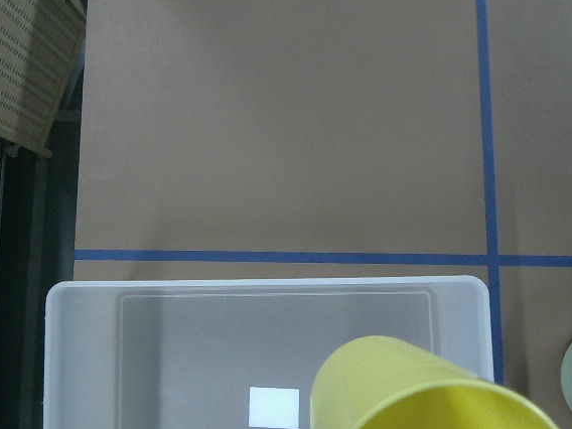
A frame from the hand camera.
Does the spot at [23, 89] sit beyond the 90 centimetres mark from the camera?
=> Yes.
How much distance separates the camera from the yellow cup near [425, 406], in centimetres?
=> 21.2
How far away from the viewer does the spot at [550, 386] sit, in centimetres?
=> 41.7
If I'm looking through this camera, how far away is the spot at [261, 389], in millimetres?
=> 427
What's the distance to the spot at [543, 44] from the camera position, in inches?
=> 17.9
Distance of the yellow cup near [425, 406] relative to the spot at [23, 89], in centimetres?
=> 125.2
